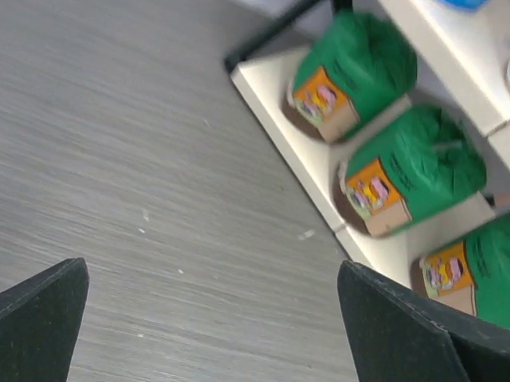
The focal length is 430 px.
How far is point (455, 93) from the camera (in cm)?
32.8
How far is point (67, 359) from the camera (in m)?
0.132
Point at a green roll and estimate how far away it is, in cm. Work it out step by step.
Pixel: (355, 73)
Opposite edges: (310, 49), (386, 107)
Span in pixels = sqrt((386 - 310)**2 + (107 - 49)**2) = 96 px
Actual span ~ 10.4 cm
Distance = focal length * actual span / span in pixels = 430 * 10.4 / 96 = 46.6 cm
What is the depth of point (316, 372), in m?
0.437
